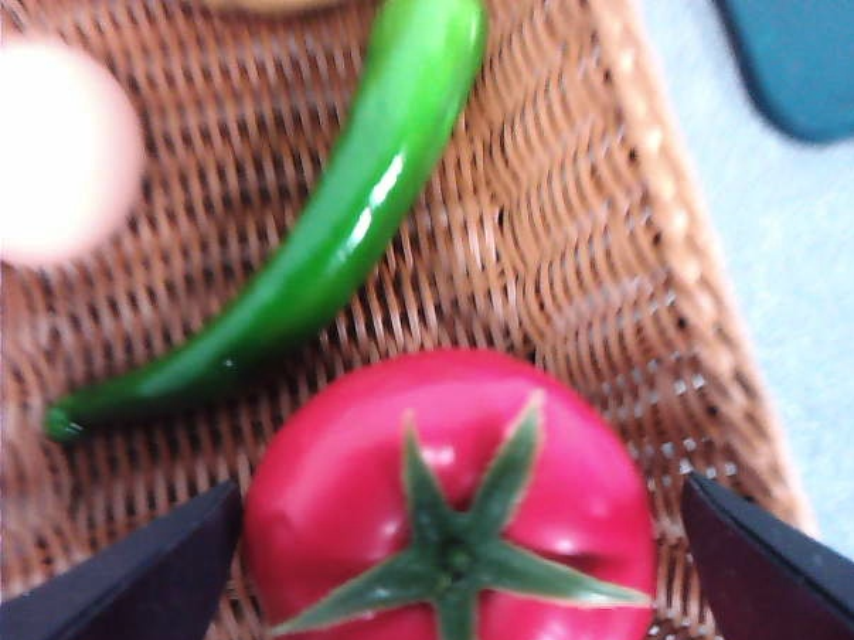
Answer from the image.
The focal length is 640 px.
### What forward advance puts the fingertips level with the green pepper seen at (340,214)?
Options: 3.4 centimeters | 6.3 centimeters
6.3 centimeters

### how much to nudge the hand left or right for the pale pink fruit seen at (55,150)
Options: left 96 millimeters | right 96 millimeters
left 96 millimeters

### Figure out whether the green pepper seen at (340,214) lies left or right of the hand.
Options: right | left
left

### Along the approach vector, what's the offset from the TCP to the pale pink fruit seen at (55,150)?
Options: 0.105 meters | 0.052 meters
0.052 meters

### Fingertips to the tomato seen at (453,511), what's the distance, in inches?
0.5 inches

